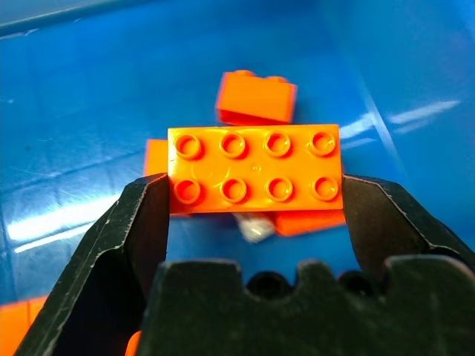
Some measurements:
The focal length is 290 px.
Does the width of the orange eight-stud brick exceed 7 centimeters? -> no
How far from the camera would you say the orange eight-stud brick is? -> 10.0 centimeters
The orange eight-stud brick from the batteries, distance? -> 2.5 centimeters
